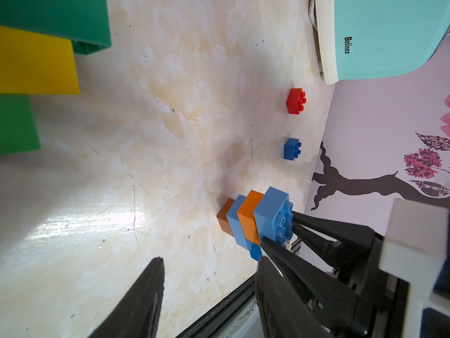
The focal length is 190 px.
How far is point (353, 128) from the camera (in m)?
0.663
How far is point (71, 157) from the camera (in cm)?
10.4
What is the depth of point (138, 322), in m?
0.064
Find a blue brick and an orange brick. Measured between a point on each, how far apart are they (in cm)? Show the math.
Blue brick: pixel (272, 213), depth ~ 16.3 cm
Orange brick: pixel (246, 216), depth ~ 18.1 cm
Gap across the image ~ 2.0 cm
Depth gap = 18.1 - 16.3 = 1.8 cm
Total distance = sqrt(gap across the image**2 + depth gap**2) = sqrt(2.0**2 + 1.8**2) = 2.7 cm
